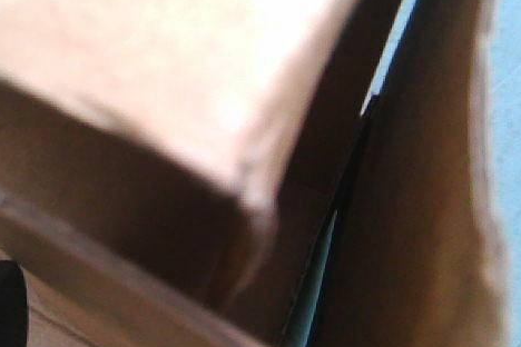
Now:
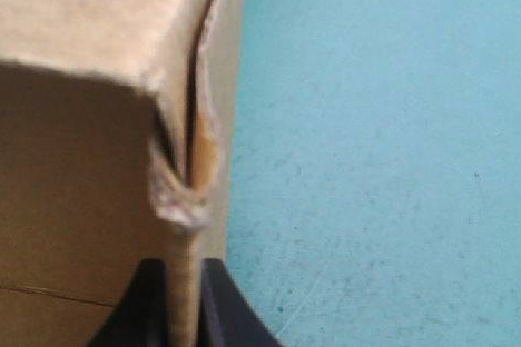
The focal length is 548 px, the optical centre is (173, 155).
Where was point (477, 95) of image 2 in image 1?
out of view
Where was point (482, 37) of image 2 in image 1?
out of view
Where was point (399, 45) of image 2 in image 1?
out of view
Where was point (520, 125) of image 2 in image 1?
out of view
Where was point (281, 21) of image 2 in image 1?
out of view
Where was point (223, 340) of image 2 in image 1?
on the gripper
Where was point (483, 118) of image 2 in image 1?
out of view
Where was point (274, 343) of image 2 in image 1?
on the gripper
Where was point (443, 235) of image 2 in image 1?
out of view
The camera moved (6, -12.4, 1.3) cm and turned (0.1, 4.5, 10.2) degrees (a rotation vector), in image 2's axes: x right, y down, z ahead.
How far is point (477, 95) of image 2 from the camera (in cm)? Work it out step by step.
In image 1: out of view, so can't triangulate
Estimated depth ≈ 29.4 cm
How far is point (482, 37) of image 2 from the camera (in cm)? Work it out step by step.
In image 1: out of view, so can't triangulate
Estimated depth ≈ 30.9 cm
